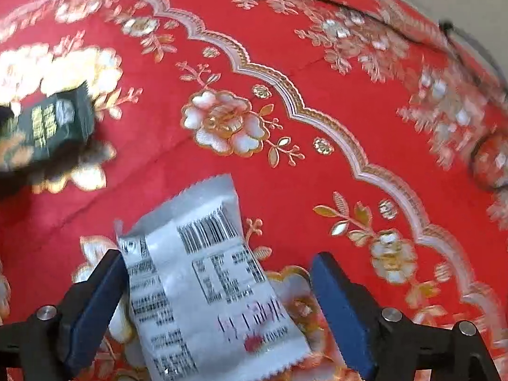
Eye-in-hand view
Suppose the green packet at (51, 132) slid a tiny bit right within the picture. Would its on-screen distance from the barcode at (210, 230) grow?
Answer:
no
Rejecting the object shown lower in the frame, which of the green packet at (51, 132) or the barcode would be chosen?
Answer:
the green packet
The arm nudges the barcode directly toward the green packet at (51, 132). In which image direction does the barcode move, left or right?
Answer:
left
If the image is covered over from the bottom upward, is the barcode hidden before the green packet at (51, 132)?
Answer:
yes
